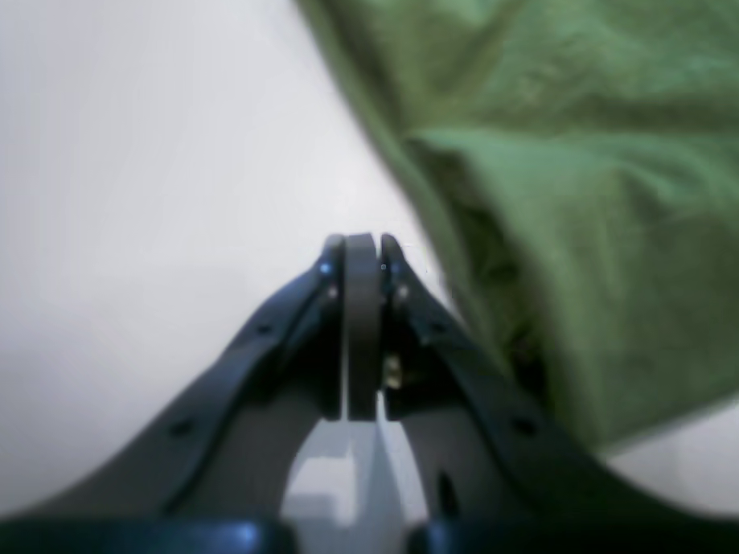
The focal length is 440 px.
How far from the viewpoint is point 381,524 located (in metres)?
0.133

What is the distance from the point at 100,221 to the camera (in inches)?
6.01

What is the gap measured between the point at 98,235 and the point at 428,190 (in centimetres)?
11.6

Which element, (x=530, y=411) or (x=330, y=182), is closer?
(x=530, y=411)

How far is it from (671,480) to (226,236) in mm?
160

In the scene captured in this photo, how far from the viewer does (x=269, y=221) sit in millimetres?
150

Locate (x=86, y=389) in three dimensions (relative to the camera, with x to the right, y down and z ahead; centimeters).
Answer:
(-9.6, 3.8, 14.3)

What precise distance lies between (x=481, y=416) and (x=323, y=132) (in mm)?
119

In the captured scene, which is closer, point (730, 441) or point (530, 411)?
point (530, 411)

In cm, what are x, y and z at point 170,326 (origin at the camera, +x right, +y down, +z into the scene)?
(-6.8, 1.7, 14.6)

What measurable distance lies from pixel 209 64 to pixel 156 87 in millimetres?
21

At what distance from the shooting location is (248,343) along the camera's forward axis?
0.266 feet

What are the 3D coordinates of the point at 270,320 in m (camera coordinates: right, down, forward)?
(-0.020, 0.009, 0.088)

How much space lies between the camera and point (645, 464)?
0.130m

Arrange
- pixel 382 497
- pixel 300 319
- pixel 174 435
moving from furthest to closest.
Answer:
1. pixel 382 497
2. pixel 300 319
3. pixel 174 435

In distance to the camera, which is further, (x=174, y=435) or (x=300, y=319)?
(x=300, y=319)

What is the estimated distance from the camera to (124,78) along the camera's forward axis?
0.160 metres

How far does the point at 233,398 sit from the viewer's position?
0.068 metres

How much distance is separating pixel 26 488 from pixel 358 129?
164 millimetres

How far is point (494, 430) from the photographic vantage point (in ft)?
0.207

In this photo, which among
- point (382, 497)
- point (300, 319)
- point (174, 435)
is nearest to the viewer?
point (174, 435)

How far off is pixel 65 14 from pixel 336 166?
124 mm

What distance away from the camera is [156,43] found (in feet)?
0.529
